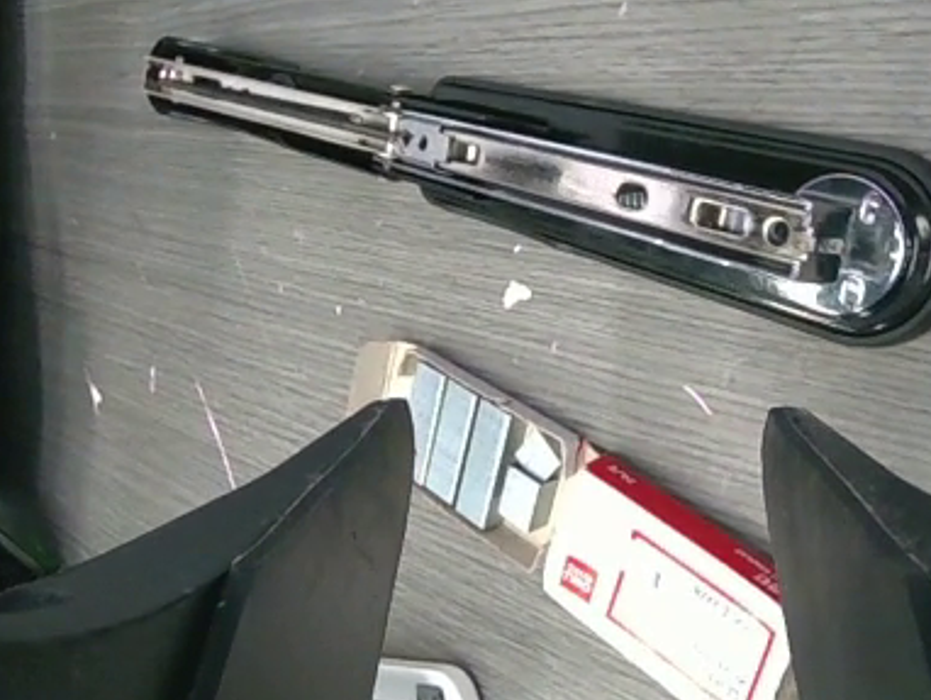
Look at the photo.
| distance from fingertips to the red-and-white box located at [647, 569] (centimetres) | 9.2 |
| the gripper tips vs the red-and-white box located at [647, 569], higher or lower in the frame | higher |
